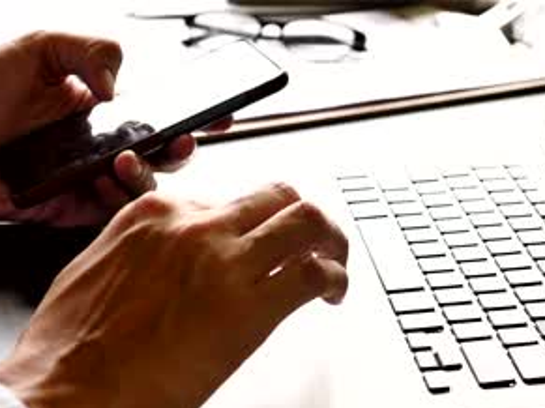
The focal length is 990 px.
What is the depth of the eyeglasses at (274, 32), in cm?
115.8
